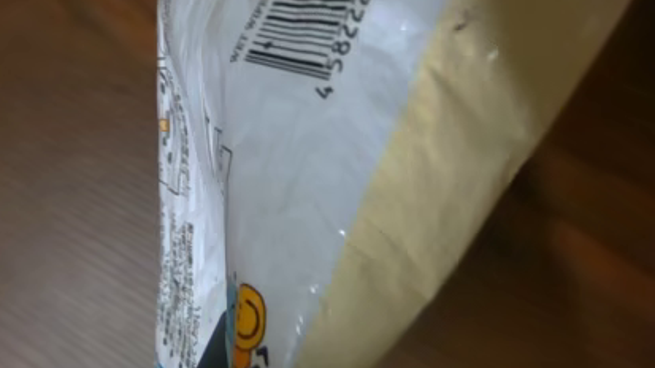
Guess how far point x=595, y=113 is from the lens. 0.219 m
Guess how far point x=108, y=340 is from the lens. 0.225 m
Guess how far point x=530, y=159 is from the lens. 0.220 m
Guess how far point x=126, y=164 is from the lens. 0.218 m
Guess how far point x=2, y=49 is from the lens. 0.213 m
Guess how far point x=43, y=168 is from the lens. 0.218 m
